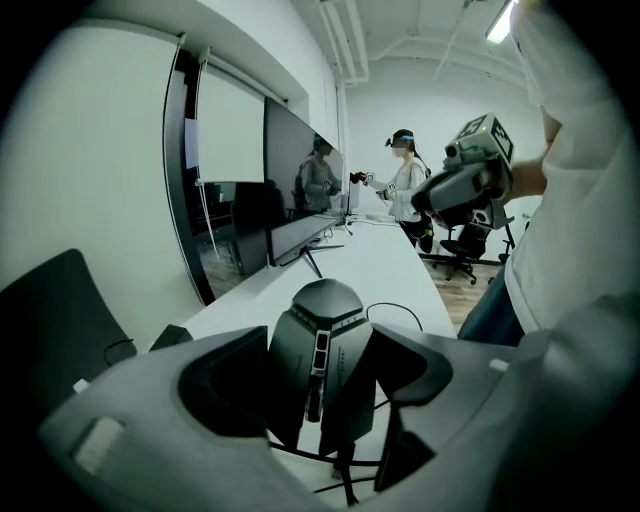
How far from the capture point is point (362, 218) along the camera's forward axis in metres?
1.50

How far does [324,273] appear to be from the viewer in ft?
1.70

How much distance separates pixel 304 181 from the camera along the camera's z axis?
0.42 metres

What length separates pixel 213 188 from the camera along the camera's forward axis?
1.846 ft

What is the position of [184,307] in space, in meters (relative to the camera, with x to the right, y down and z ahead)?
(-0.498, 0.201, 0.428)

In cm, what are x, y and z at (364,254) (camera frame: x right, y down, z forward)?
(20.2, 0.6, 66.2)

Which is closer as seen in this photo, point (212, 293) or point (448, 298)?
point (212, 293)

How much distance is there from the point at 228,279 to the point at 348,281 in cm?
67.1

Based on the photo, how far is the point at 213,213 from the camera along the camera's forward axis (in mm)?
634

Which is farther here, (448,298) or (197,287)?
(448,298)

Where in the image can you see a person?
(404, 186)

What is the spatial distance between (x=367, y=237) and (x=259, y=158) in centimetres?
81.8

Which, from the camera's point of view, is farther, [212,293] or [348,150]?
[348,150]

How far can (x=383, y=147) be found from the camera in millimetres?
1876

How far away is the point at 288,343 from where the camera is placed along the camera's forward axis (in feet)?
0.32

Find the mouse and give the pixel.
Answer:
[320,345]

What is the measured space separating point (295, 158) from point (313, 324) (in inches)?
15.35

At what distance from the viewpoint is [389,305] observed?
1.148 ft

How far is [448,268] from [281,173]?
2909 mm
